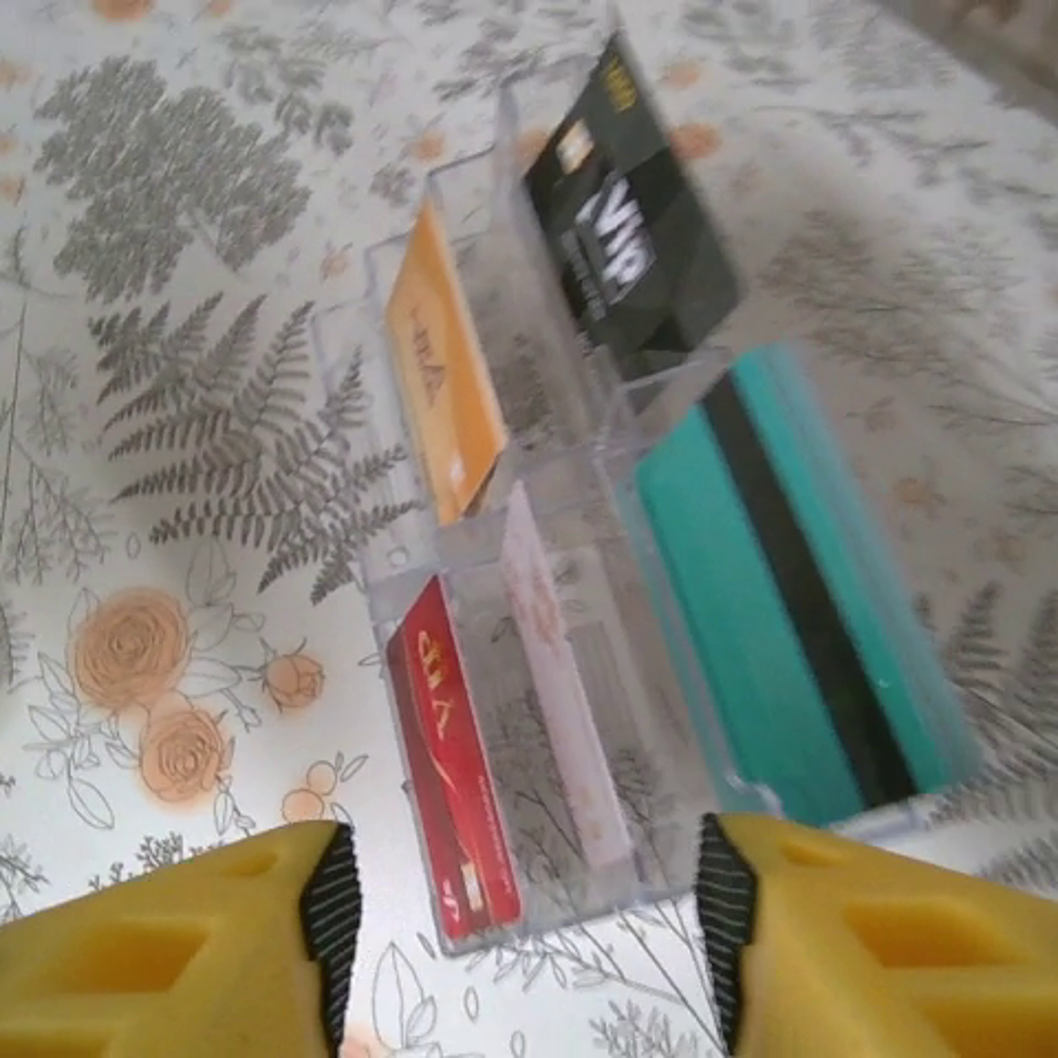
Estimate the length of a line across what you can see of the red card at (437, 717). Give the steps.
Actual span ≈ 8.5 cm
Endpoints: (412, 603), (484, 928)
Apparent span = √((484 − 412)² + (928 − 603)²) = 333 px
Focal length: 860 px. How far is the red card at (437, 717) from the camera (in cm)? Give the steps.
Distance = focal length × actual span ÷ apparent span = 860 × 8.5 ÷ 333 = 22.0 cm
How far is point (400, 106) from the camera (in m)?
0.36
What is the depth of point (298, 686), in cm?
26.6
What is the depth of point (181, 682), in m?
0.27
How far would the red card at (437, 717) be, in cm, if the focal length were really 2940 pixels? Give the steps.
Distance = focal length × actual span ÷ apparent span = 2940 × 8.5 ÷ 333 = 75.0 cm
